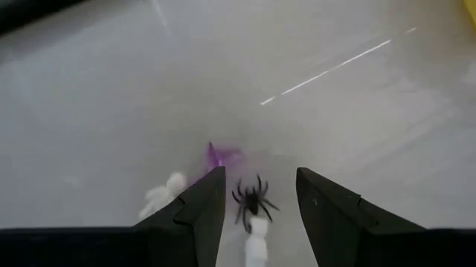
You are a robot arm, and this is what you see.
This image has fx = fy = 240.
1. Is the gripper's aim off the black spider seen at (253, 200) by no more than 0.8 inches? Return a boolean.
False
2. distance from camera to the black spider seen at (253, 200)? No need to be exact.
6 inches.
